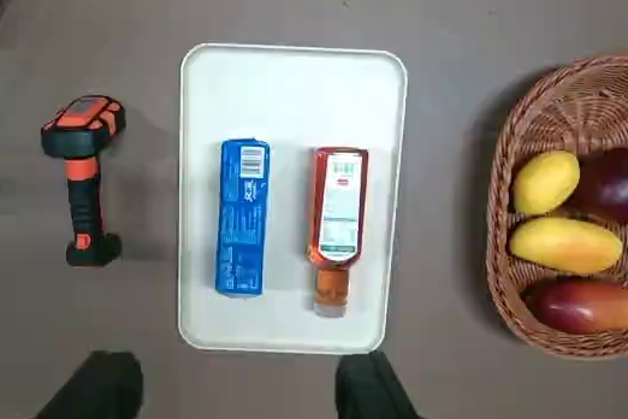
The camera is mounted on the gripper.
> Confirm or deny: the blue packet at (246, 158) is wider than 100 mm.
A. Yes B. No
B. No
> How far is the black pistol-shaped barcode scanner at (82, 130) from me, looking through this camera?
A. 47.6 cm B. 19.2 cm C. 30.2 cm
A. 47.6 cm
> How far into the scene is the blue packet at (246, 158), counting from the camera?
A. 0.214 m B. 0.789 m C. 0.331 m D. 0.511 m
D. 0.511 m
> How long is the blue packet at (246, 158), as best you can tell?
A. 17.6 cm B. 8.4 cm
A. 17.6 cm
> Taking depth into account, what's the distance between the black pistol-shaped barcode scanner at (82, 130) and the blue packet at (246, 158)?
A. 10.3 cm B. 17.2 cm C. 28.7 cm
B. 17.2 cm
